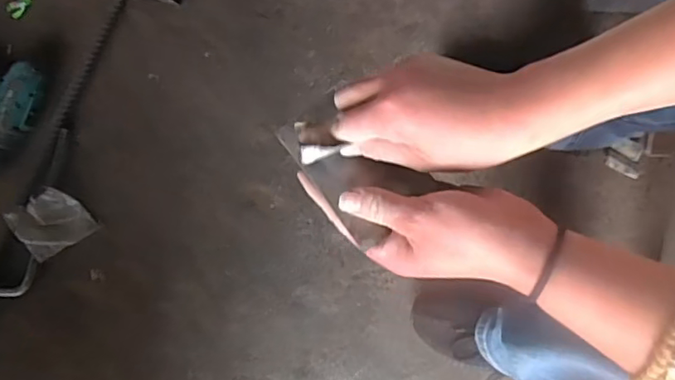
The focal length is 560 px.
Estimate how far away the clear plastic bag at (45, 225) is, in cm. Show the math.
Endpoints: (19, 242), (80, 203)
Physical size: about 10.2 cm
Size in pixels = sqrt((80 - 19)^2 + (242 - 203)^2) = 72 px
Depth = focal length * physical size / size in pixels = 560 * 10.2 / 72 = 79.3 cm
